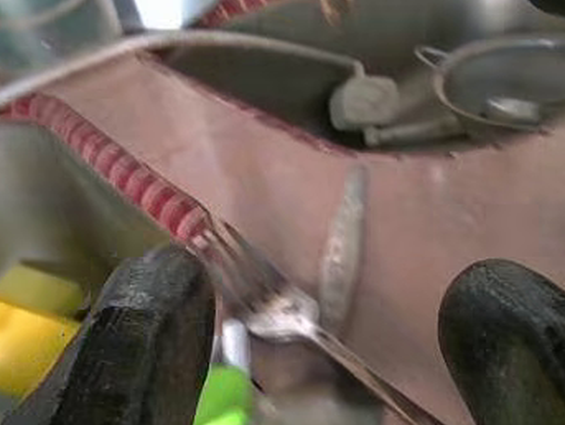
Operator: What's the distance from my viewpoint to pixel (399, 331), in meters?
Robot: Roughly 0.207 m.
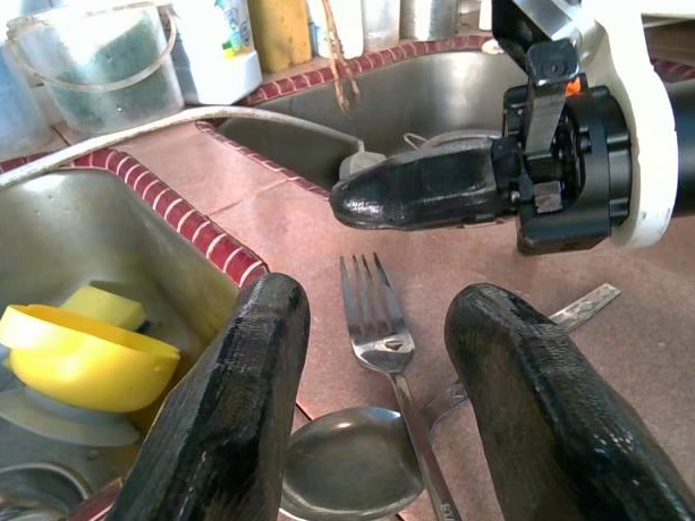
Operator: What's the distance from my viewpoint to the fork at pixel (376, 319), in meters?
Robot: Roughly 0.194 m.
